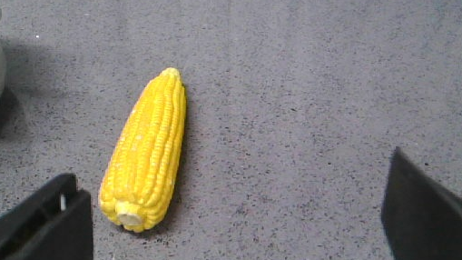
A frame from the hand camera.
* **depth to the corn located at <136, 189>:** 30.4 centimetres
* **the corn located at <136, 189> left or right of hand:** left
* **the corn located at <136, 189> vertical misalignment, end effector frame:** down 10.5 centimetres
